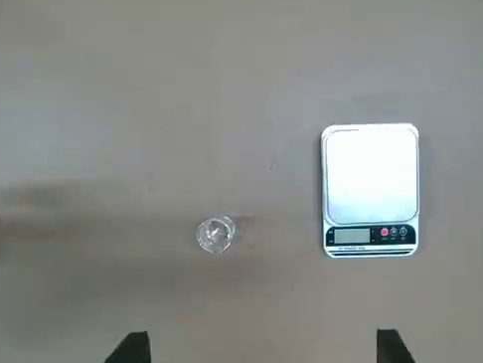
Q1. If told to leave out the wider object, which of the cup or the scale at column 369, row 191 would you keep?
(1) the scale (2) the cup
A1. 2

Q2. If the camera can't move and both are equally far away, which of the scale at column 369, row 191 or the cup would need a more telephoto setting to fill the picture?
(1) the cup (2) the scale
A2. 1

